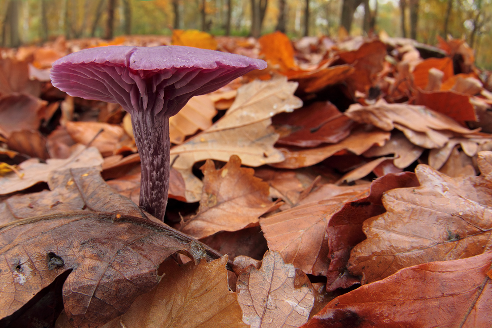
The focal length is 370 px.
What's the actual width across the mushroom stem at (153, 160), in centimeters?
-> 0.7 centimeters
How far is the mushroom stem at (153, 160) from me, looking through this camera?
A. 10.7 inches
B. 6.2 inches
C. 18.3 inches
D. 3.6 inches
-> D. 3.6 inches
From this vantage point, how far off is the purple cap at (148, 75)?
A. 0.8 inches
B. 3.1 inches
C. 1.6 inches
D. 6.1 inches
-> B. 3.1 inches
